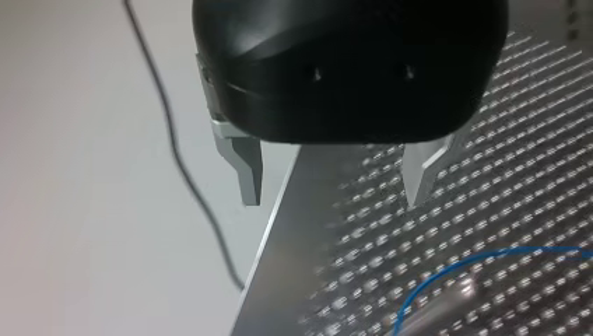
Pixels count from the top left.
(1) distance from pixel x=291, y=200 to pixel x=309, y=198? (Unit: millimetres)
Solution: Best guess: 16 millimetres.
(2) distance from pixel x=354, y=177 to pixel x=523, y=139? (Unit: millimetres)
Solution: Best guess: 178 millimetres.
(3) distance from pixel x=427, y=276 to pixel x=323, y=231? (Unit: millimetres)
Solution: Best guess: 91 millimetres.
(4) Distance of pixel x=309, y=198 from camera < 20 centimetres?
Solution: no
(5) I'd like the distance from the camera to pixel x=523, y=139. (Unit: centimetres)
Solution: About 42.0 centimetres from the camera.
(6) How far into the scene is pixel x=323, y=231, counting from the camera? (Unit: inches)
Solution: Pixel x=323, y=231 sits about 14.1 inches away.
